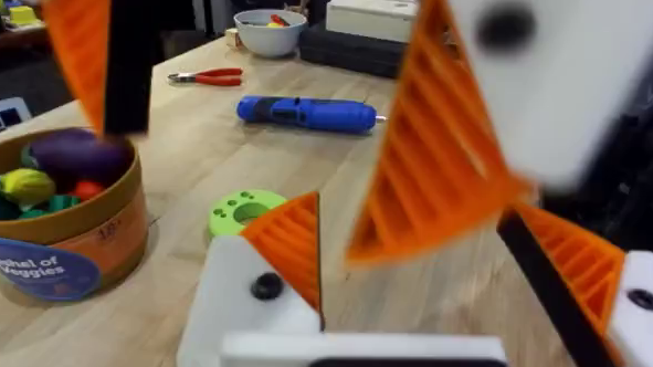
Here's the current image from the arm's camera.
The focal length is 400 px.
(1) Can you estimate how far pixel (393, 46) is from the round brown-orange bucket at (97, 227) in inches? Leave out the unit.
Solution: 25.4
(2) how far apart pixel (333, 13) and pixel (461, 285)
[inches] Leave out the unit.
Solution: 25.0
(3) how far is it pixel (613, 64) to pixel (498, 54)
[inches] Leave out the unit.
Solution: 0.9
